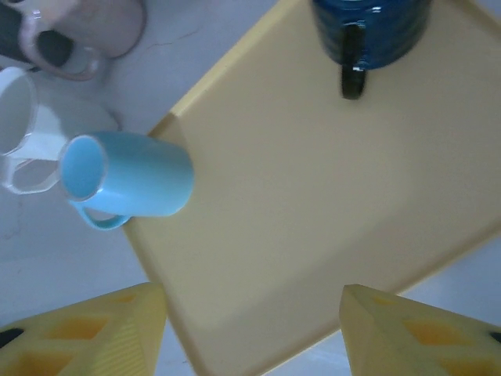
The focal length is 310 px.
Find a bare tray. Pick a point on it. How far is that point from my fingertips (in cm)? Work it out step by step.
Where the fingertips would meet: at (253, 298), depth ~ 9.4 cm
Bare tray: at (313, 196), depth ~ 27.6 cm
Ahead = object depth - fingertip depth = 27.6 - 9.4 = 18.2 cm
Right of the fingertips ~ 5.6 cm
Down from the fingertips ~ -2.6 cm
Total distance = sqrt(ahead**2 + right**2 + down**2) = sqrt(18.2**2 + 5.6**2 + (-2.6)**2) = 19.2 cm
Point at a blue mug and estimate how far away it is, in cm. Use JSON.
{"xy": [129, 176], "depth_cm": 25.4}
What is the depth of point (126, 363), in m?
0.07
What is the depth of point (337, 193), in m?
0.27
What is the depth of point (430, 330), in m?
0.07
